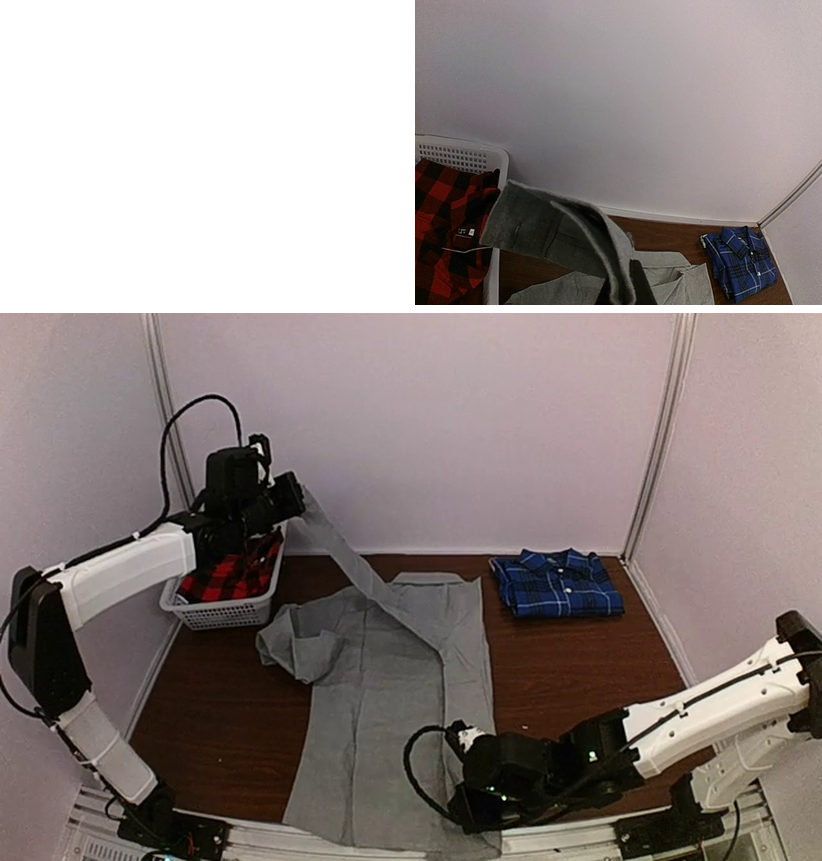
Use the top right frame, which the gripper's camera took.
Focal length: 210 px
Operator: i need the depth for point <544, 133>
Measure in centimetres.
Robot: That's 37.9 cm.
Operator: Pick the nearer of point <793, 96> and point <773, 221>.
Robot: Point <793, 96>, by the look of it.
Operator: Any idea how far point <793, 96> is from point <809, 163>, in centimetres?
Robot: It's about 34.9 cm.
Operator: If you stretched a string from point <742, 178> straight to point <744, 129>, how long would it be, in centimetres?
Robot: Straight line: 17.8 cm.
Operator: Point <809, 163> is how far from the camera, in centimetres?
Robot: About 55.7 cm.
Operator: camera to point <744, 129> distance pls
Measure in centimetres.
Robot: I'd say 42.8 cm.
Operator: What's the camera depth reading for point <453, 271>, in centimetres?
Robot: 20.2 cm, roughly.
